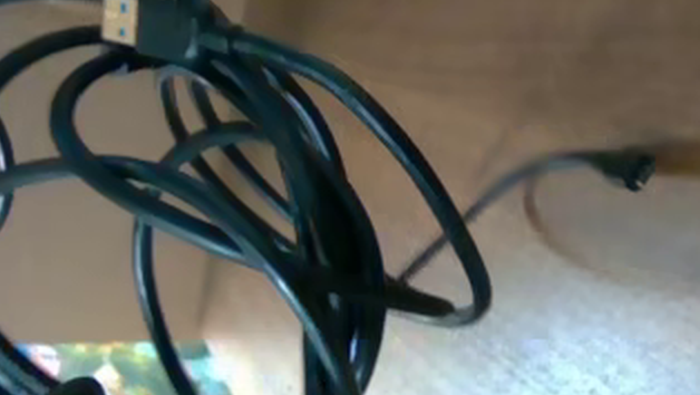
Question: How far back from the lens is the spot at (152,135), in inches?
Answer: 37.2 inches

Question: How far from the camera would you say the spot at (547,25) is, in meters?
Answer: 0.359 meters

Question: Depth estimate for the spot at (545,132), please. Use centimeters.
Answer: 35.5 centimeters

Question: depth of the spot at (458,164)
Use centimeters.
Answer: 43.3 centimeters

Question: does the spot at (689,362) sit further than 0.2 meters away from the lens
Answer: yes

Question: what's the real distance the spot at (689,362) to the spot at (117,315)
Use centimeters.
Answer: 84.0 centimeters

